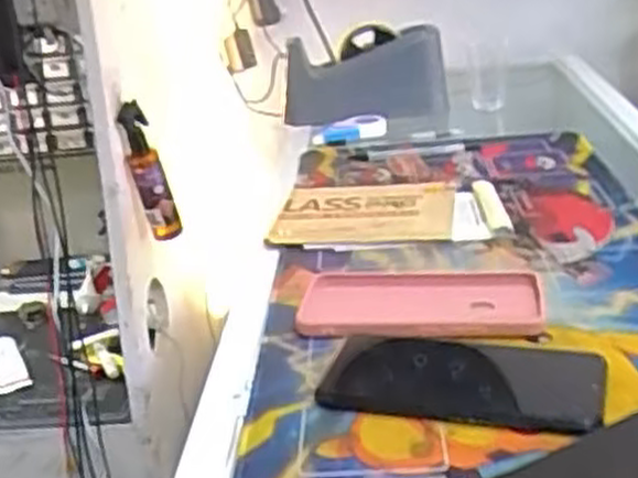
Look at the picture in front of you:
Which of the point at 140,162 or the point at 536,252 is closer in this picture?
the point at 536,252

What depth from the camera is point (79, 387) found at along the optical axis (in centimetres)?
105.4

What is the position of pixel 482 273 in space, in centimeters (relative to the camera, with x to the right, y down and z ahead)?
(11.7, 2.5, 63.3)

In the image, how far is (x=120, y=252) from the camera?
0.955m

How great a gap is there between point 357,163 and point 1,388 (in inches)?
21.54

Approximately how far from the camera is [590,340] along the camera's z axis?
0.542 metres

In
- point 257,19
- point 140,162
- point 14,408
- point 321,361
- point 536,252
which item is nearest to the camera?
point 321,361

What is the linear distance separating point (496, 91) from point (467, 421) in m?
0.724

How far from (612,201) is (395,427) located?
0.355 metres

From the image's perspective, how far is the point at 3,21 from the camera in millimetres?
834

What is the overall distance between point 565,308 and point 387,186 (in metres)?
0.279

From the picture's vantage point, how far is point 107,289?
1.272m

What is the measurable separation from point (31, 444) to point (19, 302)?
0.355m

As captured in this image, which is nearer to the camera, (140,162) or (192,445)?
(192,445)

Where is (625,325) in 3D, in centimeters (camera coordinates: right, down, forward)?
(19.2, 5.4, 55.5)

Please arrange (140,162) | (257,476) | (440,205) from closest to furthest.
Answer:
(257,476), (440,205), (140,162)

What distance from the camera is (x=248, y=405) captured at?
51.8 centimetres

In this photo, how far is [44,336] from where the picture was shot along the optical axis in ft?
3.987

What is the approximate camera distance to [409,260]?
670 millimetres

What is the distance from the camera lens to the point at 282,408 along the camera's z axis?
19.74 inches

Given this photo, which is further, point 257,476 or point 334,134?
point 334,134

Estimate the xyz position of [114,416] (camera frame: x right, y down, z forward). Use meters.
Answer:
(-0.238, 0.207, 1.016)

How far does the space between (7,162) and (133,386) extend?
435 mm
